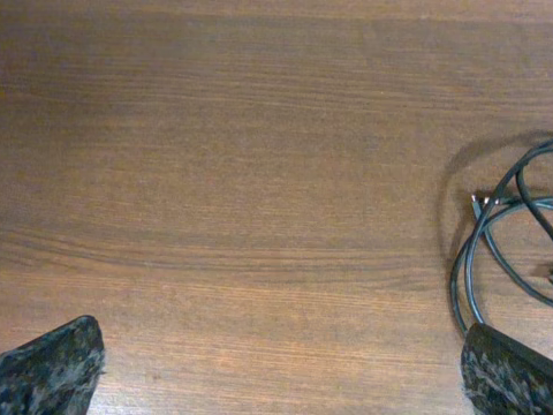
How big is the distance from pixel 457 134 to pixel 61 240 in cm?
39.9

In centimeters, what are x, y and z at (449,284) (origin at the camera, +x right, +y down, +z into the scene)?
(15.7, 6.9, 33.2)

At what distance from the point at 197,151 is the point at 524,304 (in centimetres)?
33.6

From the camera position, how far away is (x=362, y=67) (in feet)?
1.241

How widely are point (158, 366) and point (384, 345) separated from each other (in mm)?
203

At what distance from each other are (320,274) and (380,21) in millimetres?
269

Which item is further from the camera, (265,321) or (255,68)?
(255,68)

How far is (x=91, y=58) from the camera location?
0.404 meters

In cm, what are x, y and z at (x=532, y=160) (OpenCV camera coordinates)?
(24.6, -4.5, 34.7)

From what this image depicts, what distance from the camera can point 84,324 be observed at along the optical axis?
0.088m

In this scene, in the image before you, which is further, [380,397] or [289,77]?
[289,77]

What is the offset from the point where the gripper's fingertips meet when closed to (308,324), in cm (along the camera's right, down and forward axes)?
(2.6, 7.1, 24.0)

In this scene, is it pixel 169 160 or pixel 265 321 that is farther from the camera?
pixel 169 160

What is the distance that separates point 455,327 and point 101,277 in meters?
0.329

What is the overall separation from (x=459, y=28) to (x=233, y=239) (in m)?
0.316

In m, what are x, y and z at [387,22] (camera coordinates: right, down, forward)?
(0.116, -0.194, 0.386)

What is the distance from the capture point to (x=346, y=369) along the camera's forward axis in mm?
326

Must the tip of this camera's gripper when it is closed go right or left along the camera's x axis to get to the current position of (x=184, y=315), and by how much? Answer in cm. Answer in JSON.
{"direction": "left", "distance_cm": 8.6}

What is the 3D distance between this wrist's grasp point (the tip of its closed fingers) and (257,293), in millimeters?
254

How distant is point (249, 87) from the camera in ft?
1.259

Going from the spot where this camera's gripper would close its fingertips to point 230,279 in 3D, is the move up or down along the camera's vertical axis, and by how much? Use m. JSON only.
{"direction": "down", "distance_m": 0.033}

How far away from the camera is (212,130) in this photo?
0.378 m

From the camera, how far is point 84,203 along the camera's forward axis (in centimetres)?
37.4

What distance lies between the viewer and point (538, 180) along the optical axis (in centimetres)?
34.3

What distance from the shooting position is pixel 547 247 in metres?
0.331

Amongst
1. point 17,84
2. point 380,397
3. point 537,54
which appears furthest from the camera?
point 17,84

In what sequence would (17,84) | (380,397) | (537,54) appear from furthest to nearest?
1. (17,84)
2. (537,54)
3. (380,397)
